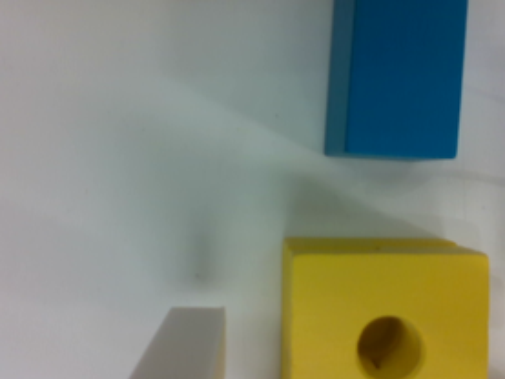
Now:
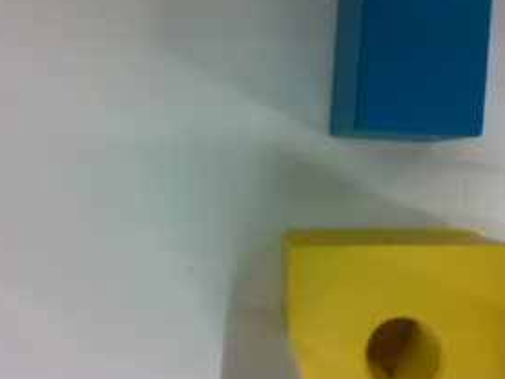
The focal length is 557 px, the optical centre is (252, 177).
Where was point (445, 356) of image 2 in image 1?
[426, 349]
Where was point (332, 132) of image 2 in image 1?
[326, 152]
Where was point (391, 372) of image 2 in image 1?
[378, 364]
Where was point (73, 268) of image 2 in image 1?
[97, 276]
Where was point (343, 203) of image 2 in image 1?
[337, 214]
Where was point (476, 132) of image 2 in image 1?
[451, 154]
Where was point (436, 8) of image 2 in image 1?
[414, 47]
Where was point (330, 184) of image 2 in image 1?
[325, 198]
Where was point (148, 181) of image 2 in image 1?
[162, 197]
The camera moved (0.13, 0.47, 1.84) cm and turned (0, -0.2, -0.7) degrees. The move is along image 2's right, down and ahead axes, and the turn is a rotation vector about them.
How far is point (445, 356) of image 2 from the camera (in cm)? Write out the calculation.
Match in image 1: (426, 349)
Lens distortion: small
Corrected for the turn = (426, 349) rotated by (0, 0.2, 0.7) degrees = (426, 351)
Shift in x = 426 - 445 = -19 px
Pixels from centre = 426 - 252 = 174 px
Depth = (focal length × move right - pixels from centre × move ahead) / shift = (557 × 0.13 - 174 × 1.84) / (-19) = (72.41 - 320.16) / (-19) = -247.75 / (-19) = 13.0 cm
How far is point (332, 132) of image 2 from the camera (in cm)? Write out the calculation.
Match in image 1: (326, 152)
Lens distortion: small
Corrected for the turn = (326, 152) rotated by (0, 0.2, 0.7) degrees = (328, 153)
Shift in y = 153 - 132 = 21 px
Pixels from centre = 153 - 177 = -24 px
Depth = (focal length × move down - pixels from centre × move ahead) / shift = (557 × 0.47 - (-24) × 1.84) / 21 = (261.79 - (-44.16)) / 21 = 305.95 / 21 = 14.6 cm
